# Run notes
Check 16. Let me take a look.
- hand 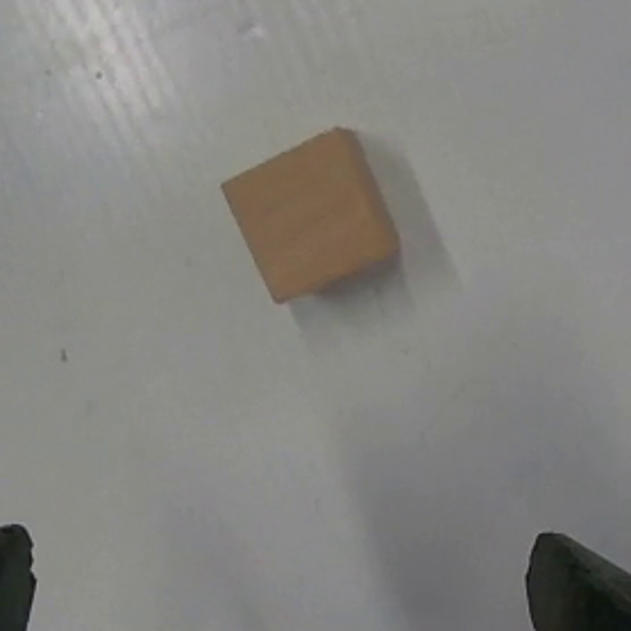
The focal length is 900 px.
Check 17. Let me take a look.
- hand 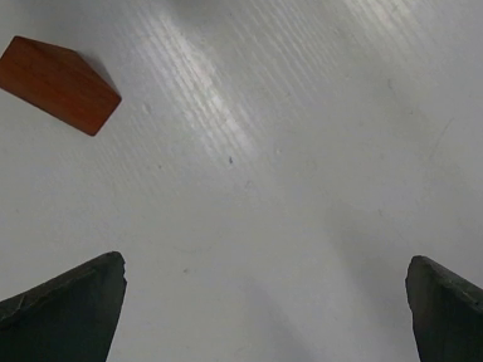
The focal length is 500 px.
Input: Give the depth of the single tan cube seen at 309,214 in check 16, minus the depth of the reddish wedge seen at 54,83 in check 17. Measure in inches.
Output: -2.3 inches
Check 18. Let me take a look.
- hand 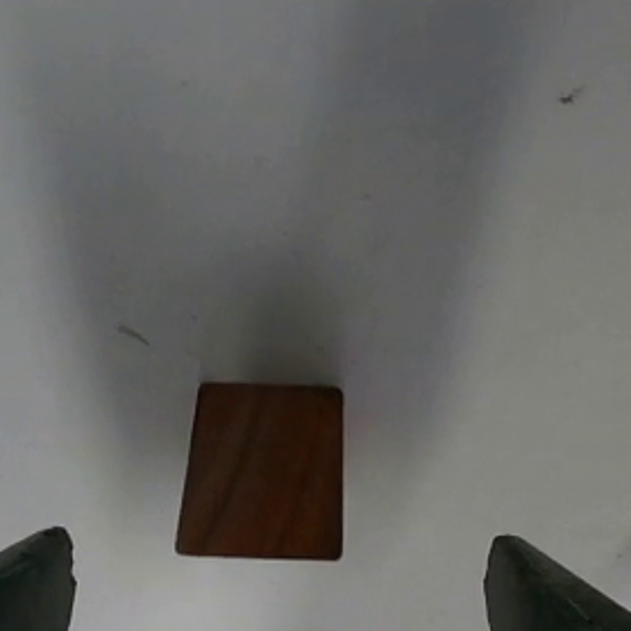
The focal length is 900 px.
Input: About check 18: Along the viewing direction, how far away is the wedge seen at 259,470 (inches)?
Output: 6.6 inches
